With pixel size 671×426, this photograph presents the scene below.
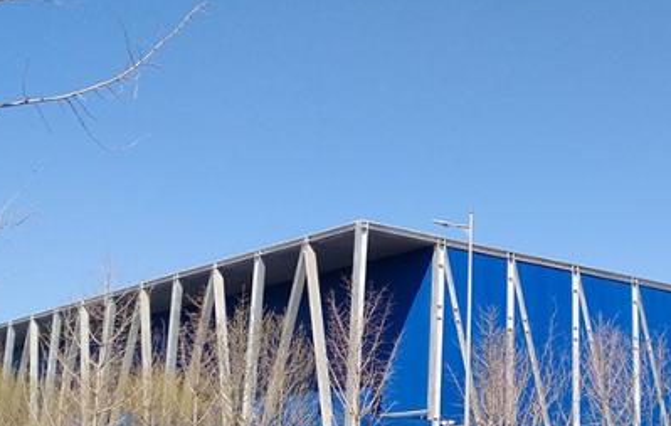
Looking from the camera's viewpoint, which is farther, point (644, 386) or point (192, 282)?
point (192, 282)

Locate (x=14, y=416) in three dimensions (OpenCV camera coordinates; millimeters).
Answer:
(-17348, 11170, 57713)

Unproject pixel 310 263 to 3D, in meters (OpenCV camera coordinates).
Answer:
(-1.13, 2.44, 48.58)

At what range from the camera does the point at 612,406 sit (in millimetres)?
46035

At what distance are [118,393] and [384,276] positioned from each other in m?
13.5

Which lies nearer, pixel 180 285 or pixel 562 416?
pixel 562 416

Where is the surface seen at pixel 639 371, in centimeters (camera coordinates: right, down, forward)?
(1497, 783, 4819)

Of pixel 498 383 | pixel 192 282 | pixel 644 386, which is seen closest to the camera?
pixel 498 383

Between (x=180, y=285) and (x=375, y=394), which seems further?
(x=180, y=285)

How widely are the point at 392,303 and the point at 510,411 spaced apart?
10725 millimetres

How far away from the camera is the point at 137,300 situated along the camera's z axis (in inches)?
2331

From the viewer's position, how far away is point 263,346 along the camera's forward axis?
161ft

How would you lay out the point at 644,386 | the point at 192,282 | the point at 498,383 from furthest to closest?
the point at 192,282 → the point at 644,386 → the point at 498,383

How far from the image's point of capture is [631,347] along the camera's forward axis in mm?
48010

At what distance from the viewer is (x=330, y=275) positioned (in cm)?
5258

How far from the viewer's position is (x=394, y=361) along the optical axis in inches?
1831

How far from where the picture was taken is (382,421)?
4513cm

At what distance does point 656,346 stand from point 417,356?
13379 millimetres

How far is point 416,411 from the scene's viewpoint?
147 ft

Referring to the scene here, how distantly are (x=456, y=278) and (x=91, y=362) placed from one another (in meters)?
19.6

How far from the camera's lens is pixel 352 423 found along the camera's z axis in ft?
138

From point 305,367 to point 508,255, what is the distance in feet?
36.4

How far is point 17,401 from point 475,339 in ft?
90.2
